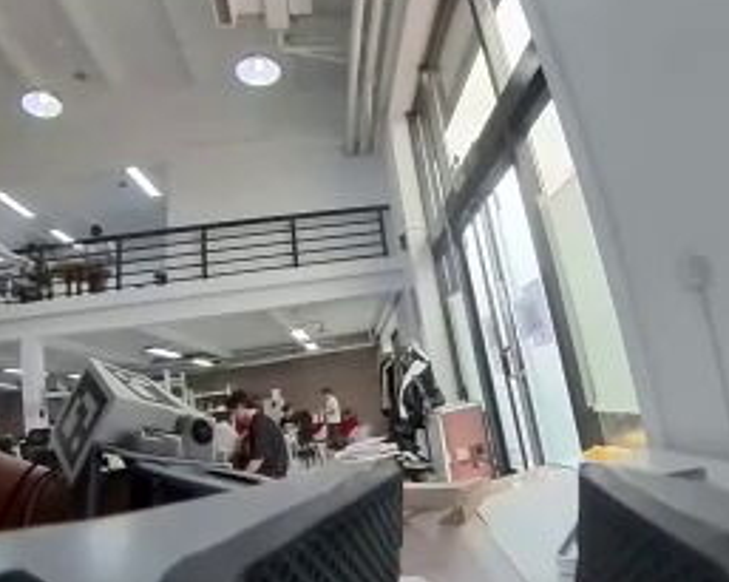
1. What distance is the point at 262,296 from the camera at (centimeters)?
548 cm.
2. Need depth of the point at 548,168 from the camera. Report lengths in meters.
2.38 m.
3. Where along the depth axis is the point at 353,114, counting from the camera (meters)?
5.34 m.
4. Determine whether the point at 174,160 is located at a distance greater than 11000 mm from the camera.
No.
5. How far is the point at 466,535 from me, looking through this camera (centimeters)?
90 cm.
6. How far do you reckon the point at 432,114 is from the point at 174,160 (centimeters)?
345 cm.
